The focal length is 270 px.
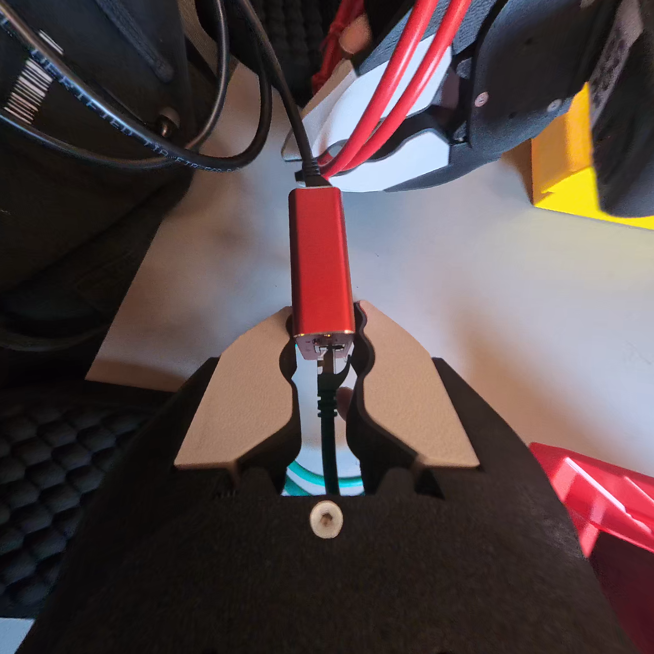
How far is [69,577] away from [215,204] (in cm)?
22.6

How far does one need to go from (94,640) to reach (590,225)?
40.4 cm

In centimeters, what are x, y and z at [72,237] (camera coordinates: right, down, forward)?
(-15.8, -5.6, 17.1)

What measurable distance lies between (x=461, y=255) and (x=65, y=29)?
294mm

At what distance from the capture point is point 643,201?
9.6 centimetres

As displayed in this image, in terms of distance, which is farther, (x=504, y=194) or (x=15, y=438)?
(x=504, y=194)

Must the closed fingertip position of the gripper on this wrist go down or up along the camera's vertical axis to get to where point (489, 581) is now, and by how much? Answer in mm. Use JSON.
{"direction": "down", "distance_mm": 48}

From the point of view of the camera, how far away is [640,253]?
0.278 meters

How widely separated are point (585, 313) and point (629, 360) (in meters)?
0.061

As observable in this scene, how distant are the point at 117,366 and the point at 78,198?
108 millimetres

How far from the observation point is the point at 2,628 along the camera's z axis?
6.28 inches

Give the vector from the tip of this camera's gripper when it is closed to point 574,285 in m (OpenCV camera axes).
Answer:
(0.235, -0.031, 0.116)

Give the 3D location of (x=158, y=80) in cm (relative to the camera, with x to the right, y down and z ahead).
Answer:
(-11.3, -16.6, 18.5)

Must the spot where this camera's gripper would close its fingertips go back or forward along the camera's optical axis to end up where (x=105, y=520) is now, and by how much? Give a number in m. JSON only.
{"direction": "back", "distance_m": 0.091}

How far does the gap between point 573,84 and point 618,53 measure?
3.1 cm

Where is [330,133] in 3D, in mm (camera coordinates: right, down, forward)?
(2, -101, 142)

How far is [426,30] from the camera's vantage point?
110 millimetres

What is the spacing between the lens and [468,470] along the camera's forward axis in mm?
61

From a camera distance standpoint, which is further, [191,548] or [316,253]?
[316,253]

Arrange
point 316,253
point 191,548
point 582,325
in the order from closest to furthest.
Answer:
point 191,548, point 316,253, point 582,325

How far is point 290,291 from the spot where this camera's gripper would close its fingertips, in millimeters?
81

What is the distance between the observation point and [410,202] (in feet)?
0.807

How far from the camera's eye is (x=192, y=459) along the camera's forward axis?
63 millimetres

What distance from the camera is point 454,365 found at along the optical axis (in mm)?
229

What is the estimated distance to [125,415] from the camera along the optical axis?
16.9 centimetres

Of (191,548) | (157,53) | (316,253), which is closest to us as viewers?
(191,548)

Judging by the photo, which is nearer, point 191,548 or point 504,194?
point 191,548
